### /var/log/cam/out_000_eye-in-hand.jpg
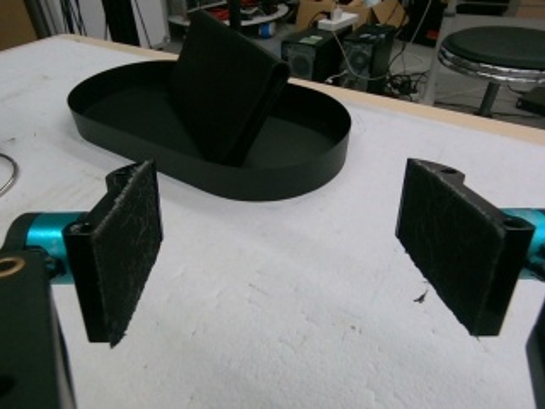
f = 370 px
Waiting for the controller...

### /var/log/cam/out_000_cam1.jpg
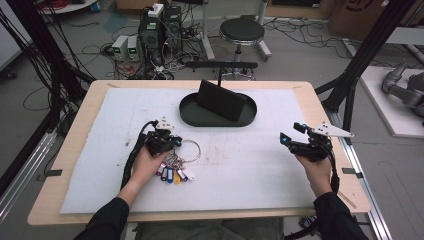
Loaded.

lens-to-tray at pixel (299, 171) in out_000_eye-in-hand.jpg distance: 26.7 cm
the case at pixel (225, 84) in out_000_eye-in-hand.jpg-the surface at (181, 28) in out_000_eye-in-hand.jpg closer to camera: the case at pixel (225, 84) in out_000_eye-in-hand.jpg
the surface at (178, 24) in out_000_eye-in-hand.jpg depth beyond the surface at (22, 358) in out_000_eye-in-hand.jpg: 252.2 cm
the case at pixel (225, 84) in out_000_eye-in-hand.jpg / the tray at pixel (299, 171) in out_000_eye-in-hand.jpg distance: 10.9 cm
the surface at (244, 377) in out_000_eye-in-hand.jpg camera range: 17.5 cm
